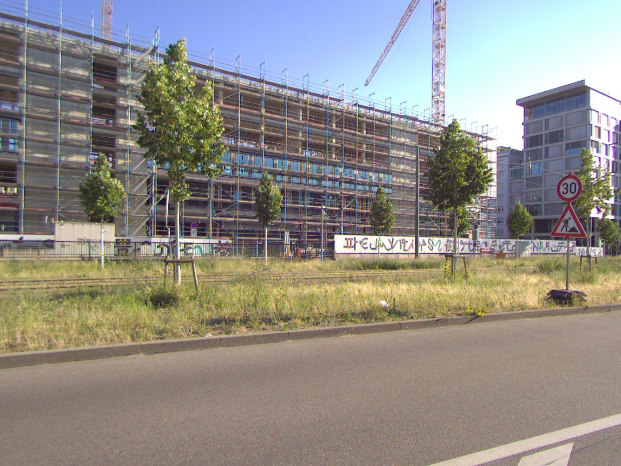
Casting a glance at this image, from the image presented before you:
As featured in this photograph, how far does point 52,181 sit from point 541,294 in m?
41.4

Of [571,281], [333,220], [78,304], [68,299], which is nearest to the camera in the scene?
[78,304]

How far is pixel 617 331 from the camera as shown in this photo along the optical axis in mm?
6756

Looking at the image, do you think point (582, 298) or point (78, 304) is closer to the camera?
point (78, 304)

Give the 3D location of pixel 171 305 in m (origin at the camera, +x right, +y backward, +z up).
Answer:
(-2.79, -8.19, -1.40)

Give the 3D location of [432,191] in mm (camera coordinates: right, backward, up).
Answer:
(4387, -14899, 1425)

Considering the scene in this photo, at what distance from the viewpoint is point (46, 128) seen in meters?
37.8

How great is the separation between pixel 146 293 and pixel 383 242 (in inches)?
1770

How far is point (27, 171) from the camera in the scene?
37.1m

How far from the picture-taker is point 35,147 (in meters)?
37.4

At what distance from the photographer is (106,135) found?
43011mm

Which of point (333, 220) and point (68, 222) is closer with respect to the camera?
point (68, 222)

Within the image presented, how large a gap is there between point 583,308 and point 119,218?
1616 inches

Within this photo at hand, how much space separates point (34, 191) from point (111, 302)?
36602 millimetres

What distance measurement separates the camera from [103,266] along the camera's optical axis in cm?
1915

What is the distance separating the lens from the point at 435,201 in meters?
14.7

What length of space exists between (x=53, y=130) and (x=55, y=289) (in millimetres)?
33048

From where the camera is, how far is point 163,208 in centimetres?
4366

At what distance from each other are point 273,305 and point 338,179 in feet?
163

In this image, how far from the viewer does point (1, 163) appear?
128 feet

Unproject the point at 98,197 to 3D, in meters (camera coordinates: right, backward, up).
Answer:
(-11.18, -21.62, 1.79)

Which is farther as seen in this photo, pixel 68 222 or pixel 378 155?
pixel 378 155

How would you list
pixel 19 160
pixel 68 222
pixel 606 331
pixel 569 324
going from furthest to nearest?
pixel 19 160, pixel 68 222, pixel 569 324, pixel 606 331
